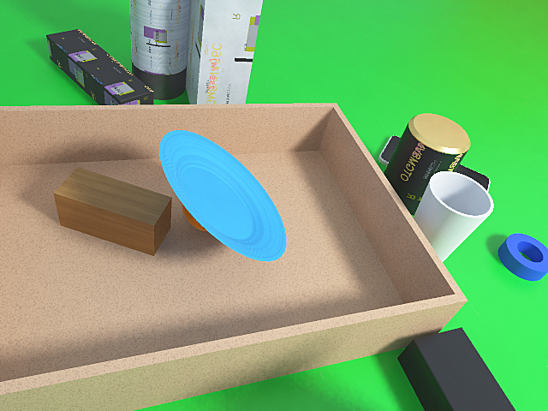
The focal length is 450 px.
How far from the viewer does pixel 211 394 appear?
367 mm

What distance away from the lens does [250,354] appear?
335 millimetres

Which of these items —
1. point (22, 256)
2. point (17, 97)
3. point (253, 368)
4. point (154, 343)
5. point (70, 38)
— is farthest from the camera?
point (70, 38)

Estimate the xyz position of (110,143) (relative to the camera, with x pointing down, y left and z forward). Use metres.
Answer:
(-0.071, 0.187, 0.511)

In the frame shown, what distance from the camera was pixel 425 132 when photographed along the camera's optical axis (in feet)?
1.655

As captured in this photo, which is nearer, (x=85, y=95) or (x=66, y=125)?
(x=66, y=125)

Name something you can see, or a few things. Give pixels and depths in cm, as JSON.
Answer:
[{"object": "can", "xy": [425, 156], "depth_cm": 50.1}, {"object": "plate", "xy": [223, 195], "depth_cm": 42.1}, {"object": "cup", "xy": [446, 220], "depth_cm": 43.6}]

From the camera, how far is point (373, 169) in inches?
19.56

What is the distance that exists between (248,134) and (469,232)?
28.1 centimetres

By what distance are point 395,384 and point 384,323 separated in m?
0.075

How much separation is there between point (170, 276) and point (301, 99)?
0.392 meters

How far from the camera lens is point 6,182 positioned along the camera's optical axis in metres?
0.476

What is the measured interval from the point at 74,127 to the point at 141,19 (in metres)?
0.173

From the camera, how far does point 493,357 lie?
0.444 m

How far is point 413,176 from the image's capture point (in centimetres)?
52.3

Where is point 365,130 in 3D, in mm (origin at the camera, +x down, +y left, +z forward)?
(-115, -140, 685)

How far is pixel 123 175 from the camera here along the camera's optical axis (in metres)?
0.516

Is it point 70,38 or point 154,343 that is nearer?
point 154,343
